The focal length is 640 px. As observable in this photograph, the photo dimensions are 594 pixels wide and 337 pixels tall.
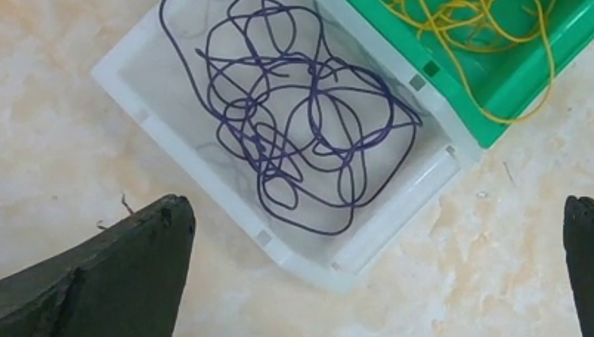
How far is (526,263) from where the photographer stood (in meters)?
0.395

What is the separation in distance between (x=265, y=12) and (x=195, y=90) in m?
0.060

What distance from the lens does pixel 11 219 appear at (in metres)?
0.432

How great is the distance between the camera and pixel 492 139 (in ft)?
1.181

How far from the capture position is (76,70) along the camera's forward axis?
0.422 meters

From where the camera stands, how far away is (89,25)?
0.420 m

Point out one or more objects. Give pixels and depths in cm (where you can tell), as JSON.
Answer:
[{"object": "white bin", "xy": [136, 80], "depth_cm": 36.4}, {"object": "purple cable", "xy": [293, 93]}]

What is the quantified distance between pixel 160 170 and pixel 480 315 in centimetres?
22.4

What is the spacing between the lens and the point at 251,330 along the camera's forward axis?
41.7 cm

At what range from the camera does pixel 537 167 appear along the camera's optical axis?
0.391m

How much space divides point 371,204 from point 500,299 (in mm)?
102

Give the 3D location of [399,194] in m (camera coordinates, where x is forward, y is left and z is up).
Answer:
(0.360, -0.059, -0.014)

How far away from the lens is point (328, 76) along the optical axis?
0.395 metres

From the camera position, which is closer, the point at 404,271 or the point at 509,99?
the point at 509,99

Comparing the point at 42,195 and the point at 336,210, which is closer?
the point at 336,210

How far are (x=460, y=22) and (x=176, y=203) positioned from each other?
0.265 meters

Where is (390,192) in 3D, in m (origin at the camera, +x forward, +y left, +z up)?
(0.365, -0.055, -0.014)

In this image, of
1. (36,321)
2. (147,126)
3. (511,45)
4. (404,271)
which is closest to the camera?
(36,321)
